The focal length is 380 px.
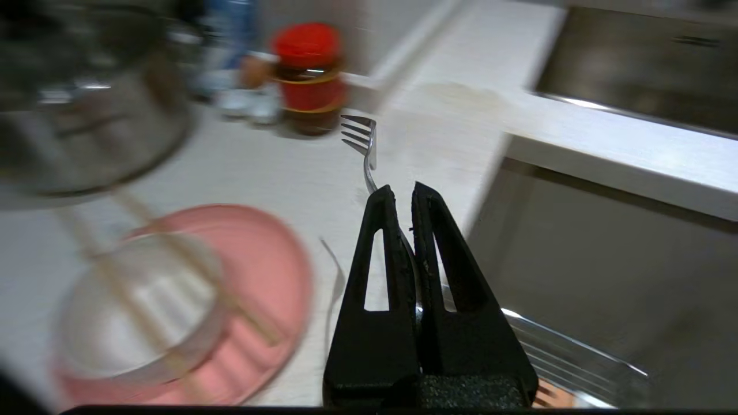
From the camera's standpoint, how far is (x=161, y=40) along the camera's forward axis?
410 millimetres

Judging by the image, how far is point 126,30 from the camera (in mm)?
434

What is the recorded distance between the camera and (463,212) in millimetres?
372

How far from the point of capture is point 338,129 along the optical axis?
457 millimetres

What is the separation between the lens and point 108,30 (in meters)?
0.433

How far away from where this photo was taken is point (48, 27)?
428mm

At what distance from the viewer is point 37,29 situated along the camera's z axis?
426 mm

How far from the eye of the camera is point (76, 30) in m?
0.424

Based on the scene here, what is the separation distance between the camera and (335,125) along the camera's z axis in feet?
1.494
